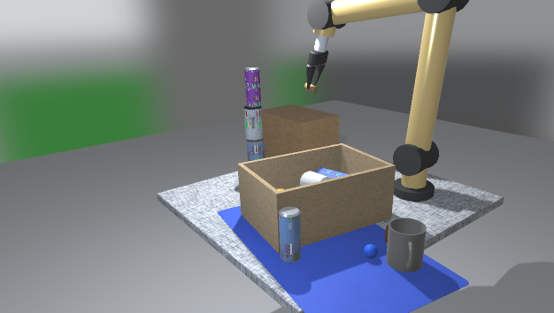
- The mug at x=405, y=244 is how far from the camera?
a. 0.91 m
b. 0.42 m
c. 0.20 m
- a. 0.91 m
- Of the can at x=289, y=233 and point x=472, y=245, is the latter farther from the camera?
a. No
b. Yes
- b. Yes
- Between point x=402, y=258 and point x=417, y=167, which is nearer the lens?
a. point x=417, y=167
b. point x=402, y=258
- b. point x=402, y=258
